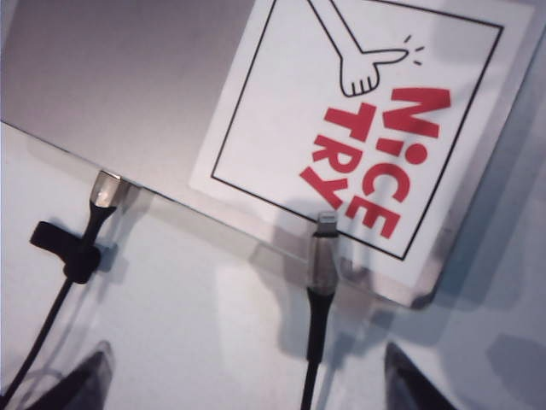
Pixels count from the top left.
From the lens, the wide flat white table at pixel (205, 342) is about 166 millimeters away.
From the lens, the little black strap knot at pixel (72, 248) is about 192 millimeters away.
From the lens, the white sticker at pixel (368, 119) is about 128 millimeters away.
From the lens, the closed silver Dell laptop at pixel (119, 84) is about 167 millimeters away.
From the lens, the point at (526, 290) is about 124 millimeters away.
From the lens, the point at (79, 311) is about 193 millimeters away.
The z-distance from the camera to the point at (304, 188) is 134 millimeters.
